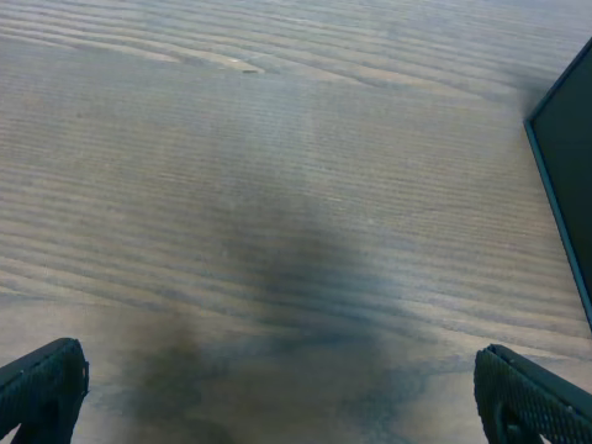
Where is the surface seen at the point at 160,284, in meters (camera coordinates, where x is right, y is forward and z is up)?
(-0.067, 0.197, -0.031)

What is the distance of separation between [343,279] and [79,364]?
0.14 m

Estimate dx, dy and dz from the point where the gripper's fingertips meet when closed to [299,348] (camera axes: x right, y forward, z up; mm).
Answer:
(5, 93, -25)

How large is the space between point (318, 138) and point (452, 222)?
9.5 cm

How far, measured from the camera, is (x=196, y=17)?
312 mm

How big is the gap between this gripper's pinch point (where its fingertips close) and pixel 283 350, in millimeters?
95

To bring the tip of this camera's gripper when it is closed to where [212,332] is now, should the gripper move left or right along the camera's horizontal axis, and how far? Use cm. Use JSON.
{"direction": "left", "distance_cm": 3.5}

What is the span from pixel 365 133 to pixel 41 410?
0.751 ft

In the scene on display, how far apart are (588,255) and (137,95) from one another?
281 mm

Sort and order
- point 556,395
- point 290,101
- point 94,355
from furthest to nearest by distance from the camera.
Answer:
point 290,101 → point 94,355 → point 556,395

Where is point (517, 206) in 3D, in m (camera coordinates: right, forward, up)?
(0.133, 0.244, 0.009)

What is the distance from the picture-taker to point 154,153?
0.783ft

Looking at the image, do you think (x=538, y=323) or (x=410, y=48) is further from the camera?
(x=410, y=48)

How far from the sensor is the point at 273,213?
22.5 centimetres

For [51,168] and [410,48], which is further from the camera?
[410,48]

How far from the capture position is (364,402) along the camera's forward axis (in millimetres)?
178

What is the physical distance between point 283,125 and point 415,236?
109 mm

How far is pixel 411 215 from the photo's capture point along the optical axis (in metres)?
0.23

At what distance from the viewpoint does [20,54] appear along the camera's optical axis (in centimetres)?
27.3

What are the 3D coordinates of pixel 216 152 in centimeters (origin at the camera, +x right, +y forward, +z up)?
(-4.9, 24.4, 4.3)

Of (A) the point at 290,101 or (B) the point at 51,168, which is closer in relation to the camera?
(B) the point at 51,168

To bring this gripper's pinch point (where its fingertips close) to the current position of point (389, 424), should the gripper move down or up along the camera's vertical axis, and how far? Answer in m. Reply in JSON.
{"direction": "down", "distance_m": 0.054}

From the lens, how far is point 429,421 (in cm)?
17.7

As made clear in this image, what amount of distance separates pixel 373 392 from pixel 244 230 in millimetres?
103

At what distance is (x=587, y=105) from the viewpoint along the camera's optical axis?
0.22 meters

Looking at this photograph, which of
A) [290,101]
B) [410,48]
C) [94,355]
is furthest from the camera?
[410,48]

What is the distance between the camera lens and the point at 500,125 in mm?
279
